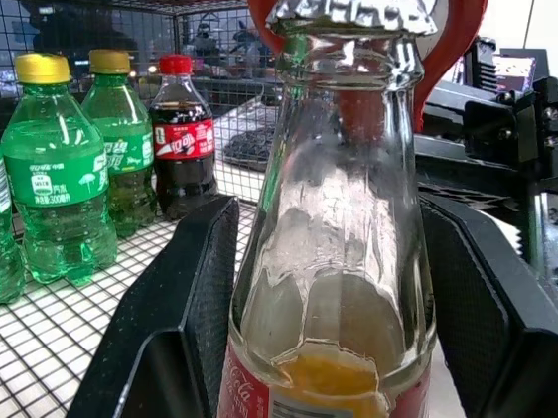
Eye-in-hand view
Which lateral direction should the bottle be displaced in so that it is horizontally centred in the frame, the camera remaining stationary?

right

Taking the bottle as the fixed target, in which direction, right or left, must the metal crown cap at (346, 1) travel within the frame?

left

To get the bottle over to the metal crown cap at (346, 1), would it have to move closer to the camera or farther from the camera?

closer

